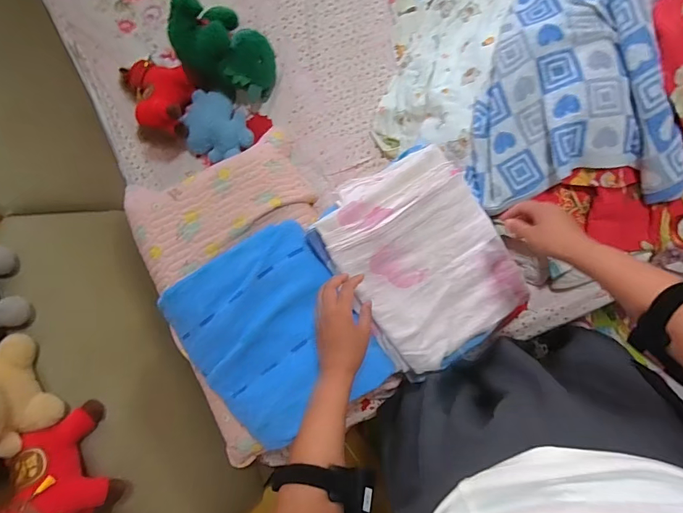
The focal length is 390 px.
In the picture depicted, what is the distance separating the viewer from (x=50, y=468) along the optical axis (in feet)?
2.06

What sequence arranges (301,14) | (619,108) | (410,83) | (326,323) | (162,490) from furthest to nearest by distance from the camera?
(301,14)
(410,83)
(162,490)
(619,108)
(326,323)

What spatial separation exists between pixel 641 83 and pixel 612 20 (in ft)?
0.40

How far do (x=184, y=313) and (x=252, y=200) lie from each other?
284 millimetres

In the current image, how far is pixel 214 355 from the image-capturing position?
686 mm

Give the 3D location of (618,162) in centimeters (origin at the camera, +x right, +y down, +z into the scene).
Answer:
(49.7, -16.9, 69.5)

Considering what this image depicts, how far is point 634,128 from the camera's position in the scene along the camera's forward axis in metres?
0.69

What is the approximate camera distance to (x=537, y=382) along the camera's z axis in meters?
0.47

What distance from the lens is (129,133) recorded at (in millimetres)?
1079

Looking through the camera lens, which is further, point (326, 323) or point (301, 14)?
point (301, 14)

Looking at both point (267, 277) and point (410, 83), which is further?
point (410, 83)

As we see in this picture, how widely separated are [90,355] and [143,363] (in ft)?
0.32

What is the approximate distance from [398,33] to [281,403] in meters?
0.92

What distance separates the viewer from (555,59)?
2.292 ft

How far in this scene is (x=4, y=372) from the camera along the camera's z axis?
63.9cm

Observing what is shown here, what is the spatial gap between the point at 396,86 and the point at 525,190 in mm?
418

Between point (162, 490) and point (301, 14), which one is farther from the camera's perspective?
point (301, 14)

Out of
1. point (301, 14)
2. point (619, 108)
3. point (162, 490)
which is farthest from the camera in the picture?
point (301, 14)

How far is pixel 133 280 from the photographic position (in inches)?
34.60

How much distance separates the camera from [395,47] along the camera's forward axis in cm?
98.8

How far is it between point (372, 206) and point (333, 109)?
0.46 metres

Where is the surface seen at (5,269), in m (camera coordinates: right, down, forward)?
(-0.629, 0.025, 0.726)

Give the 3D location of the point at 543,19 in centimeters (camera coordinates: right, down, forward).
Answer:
(36.5, -42.8, 70.1)
